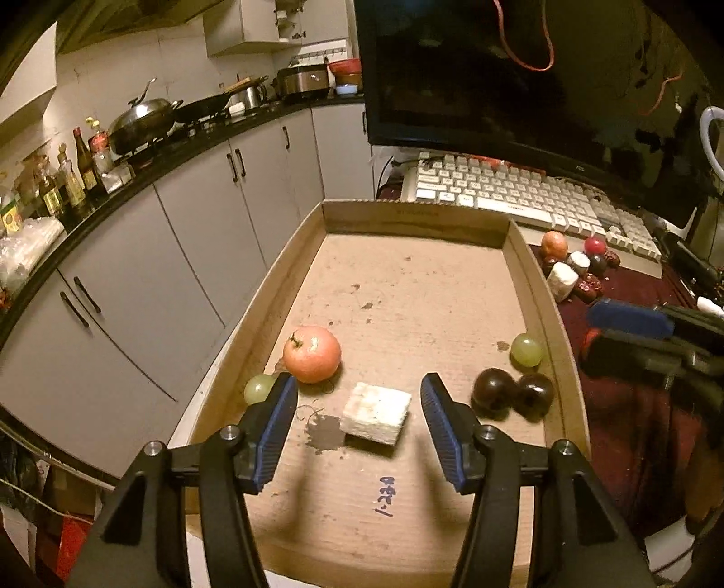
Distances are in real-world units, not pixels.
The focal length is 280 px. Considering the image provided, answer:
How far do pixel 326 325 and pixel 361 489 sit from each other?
119mm

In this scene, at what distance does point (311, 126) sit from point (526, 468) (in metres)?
1.778

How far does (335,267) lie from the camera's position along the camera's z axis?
256mm

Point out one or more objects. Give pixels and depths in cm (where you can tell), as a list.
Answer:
- white keyboard [520, 199]: 30.2 cm
- monitor [497, 77]
- white cube [375, 419]: 12.8 cm
- cardboard tray [534, 281]: 19.5 cm
- pink apple [312, 354]: 15.8 cm

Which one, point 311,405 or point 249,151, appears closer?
point 311,405

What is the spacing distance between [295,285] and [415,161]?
26.7 cm

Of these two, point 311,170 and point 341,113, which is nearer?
point 341,113

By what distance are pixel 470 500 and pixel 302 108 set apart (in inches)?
66.92

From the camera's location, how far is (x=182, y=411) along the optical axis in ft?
2.772

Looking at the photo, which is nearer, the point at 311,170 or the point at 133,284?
the point at 133,284

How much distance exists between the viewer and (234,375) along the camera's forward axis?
154 millimetres

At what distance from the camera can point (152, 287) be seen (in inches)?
27.08

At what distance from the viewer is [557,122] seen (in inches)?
10.67

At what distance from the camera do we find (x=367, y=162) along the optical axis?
5.026 feet

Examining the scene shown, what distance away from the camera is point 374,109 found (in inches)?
13.72

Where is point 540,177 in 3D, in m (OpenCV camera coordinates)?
(0.278, -0.196, 0.327)

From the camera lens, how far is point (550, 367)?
15.3 cm

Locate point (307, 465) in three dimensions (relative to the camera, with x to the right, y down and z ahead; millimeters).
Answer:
(-29, 89, 137)
